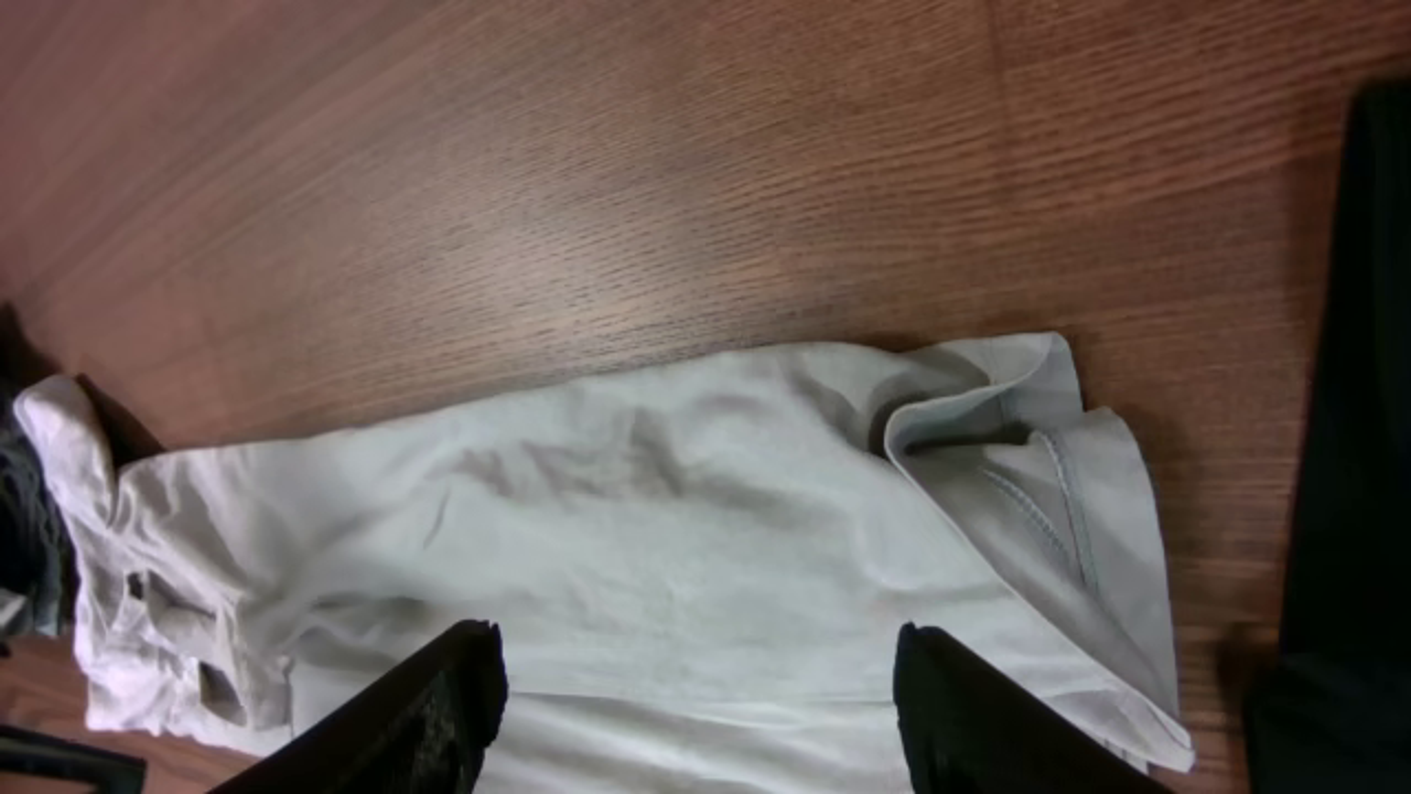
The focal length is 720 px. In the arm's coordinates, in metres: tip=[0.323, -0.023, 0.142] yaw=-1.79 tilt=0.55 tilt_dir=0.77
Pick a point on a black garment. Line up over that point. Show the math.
Black garment: at (1330, 704)
Where the gripper would land: (890, 471)
Error right in the image ≈ 0.106 m
Error up in the image ≈ -0.052 m
Image right, in the arm's axes = (cos(yaw), sin(yaw)) = (cos(-1.79), sin(-1.79)) = (-0.217, -0.976)
Image up, in the arm's axes = (-sin(yaw), cos(yaw)) = (0.976, -0.217)
Move = error right · image right + error up · image up = 0.106 · (-0.217, -0.976) + (-0.052) · (0.976, -0.217) = (-0.074, -0.092) m
Target = tip + move = (0.323, -0.023) + (-0.074, -0.092) = (0.249, -0.115) m
Length of the move = √((-0.074)² + (-0.092)²) = 0.118 m
Already lined up (within 0.02 m)? 0.118 ≥ 0.02, so no
